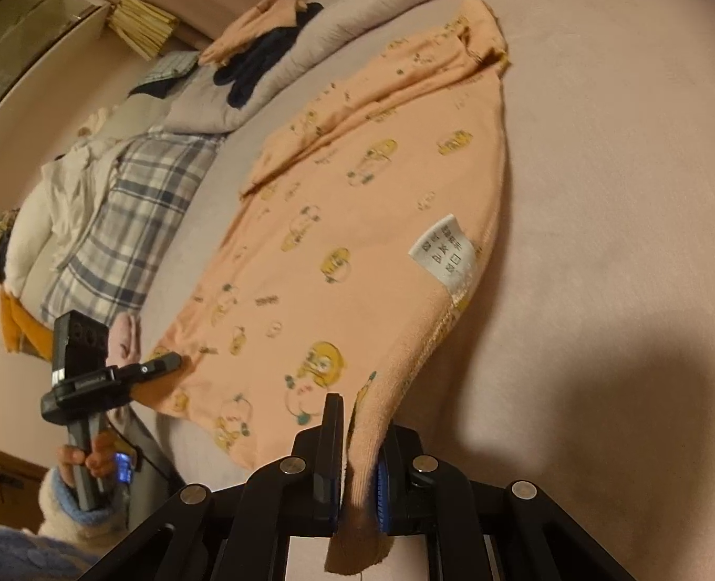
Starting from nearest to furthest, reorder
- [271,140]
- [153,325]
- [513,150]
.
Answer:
[513,150]
[271,140]
[153,325]

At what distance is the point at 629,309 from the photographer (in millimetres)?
81

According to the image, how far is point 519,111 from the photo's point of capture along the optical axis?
0.151m

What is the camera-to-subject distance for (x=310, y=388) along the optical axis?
163 millimetres

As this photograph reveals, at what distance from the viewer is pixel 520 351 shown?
0.104m

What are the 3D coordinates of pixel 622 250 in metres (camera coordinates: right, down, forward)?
(0.097, -0.017, 0.089)

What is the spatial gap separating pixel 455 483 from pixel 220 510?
57 mm

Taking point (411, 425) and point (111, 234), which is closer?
point (411, 425)

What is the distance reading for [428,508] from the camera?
62 millimetres

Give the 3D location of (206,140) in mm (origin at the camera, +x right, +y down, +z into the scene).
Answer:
(-436, -450, 805)

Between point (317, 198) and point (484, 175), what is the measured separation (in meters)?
0.146

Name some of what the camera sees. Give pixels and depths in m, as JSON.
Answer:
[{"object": "white woven care label", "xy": [445, 254], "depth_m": 0.108}, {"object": "plaid blanket", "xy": [127, 212], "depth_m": 0.672}]

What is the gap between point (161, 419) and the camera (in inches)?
12.86

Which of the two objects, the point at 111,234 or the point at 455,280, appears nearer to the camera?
the point at 455,280

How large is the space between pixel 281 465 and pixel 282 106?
654mm

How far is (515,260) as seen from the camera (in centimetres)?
12.0

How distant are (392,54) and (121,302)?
76.2 centimetres

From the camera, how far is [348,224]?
0.207 meters
